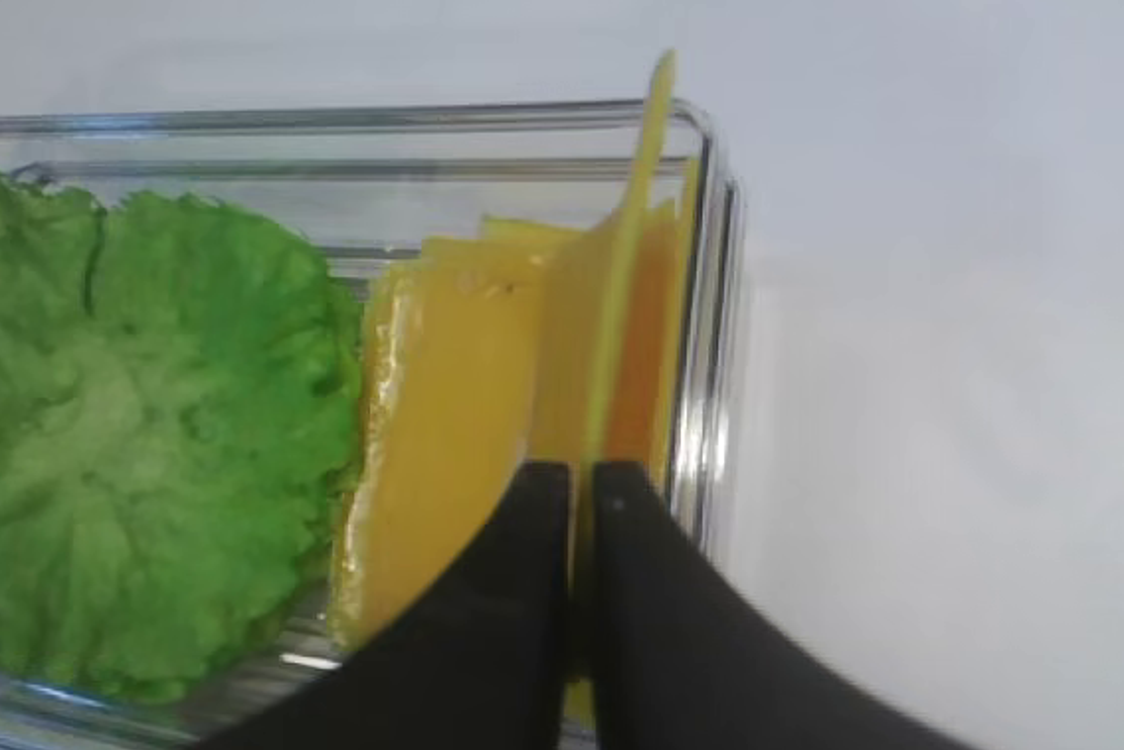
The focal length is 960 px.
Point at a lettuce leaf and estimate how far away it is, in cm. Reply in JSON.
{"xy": [155, 376], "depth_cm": 23.5}
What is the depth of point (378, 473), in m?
0.21
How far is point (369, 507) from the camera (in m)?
0.21
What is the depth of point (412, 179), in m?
0.26
